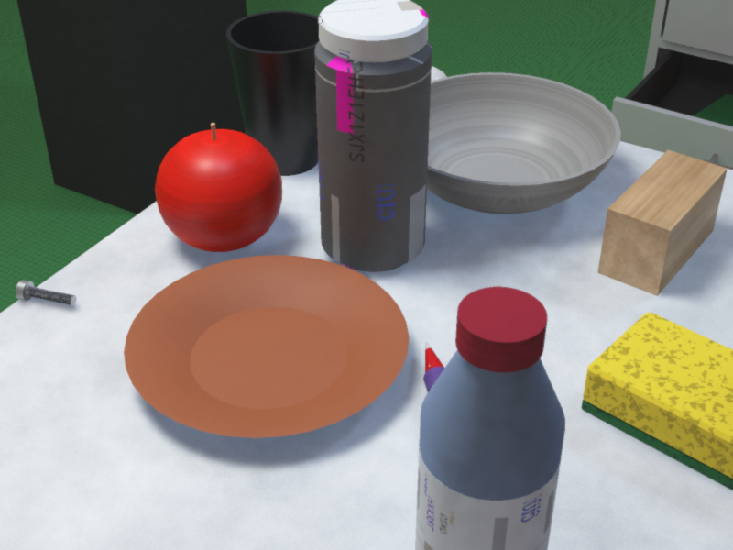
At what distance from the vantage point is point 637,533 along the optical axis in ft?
1.57

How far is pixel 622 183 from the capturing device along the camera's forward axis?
0.72 m

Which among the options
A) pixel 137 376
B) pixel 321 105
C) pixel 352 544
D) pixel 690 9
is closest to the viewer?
pixel 352 544

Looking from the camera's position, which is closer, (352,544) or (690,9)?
(352,544)

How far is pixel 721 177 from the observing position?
0.64 meters

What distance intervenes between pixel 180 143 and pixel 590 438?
291 mm

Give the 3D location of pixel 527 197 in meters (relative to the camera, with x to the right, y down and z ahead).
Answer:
(0.096, -0.046, 0.641)

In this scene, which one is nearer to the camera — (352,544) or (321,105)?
(352,544)

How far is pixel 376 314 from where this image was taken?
23.03 inches

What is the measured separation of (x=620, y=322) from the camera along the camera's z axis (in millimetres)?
600

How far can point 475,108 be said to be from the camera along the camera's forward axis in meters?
0.75

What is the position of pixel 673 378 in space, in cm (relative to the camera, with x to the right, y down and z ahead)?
(14.9, 5.0, 51.9)

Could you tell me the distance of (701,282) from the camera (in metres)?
0.63

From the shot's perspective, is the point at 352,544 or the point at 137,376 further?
the point at 137,376

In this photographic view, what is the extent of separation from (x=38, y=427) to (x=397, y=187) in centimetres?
22.9

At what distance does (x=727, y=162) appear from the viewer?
1.55 metres

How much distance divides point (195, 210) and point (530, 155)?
9.85 inches

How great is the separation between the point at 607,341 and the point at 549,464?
0.739ft

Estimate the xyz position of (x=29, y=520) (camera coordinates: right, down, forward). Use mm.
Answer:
(-153, 111, 486)

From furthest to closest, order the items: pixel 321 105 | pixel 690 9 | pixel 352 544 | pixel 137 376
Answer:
pixel 690 9 > pixel 321 105 > pixel 137 376 > pixel 352 544

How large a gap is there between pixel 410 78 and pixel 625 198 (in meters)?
0.15

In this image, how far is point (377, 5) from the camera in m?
0.58

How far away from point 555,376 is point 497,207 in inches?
5.19
